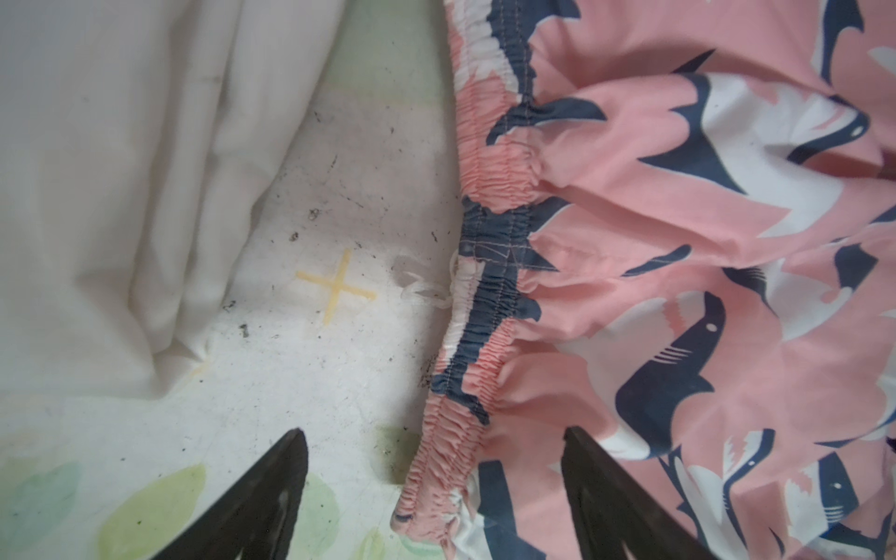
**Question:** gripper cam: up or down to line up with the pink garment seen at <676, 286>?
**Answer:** The answer is up.

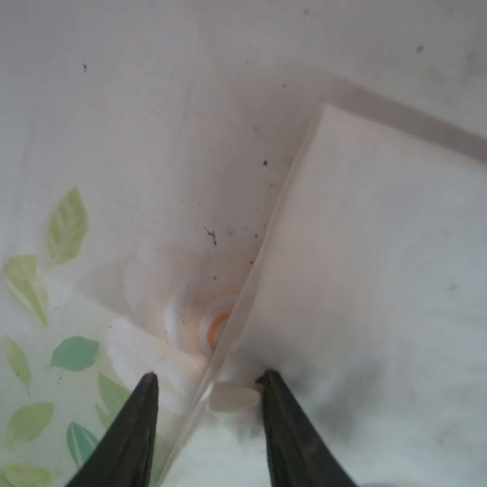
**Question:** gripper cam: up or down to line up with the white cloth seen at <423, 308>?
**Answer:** The answer is up.

